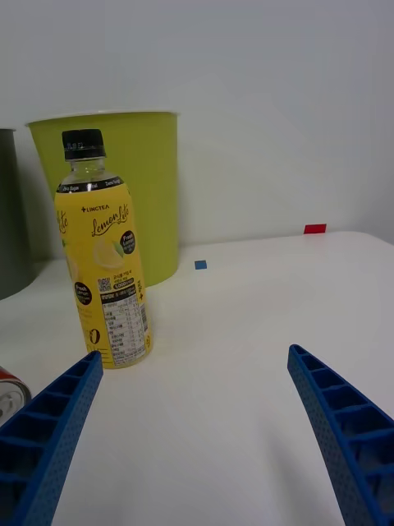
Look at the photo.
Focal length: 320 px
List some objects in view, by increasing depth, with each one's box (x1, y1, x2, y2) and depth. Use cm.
- yellow plastic bottle: [55, 129, 152, 368], 24.4 cm
- green bin: [27, 111, 178, 286], 39.5 cm

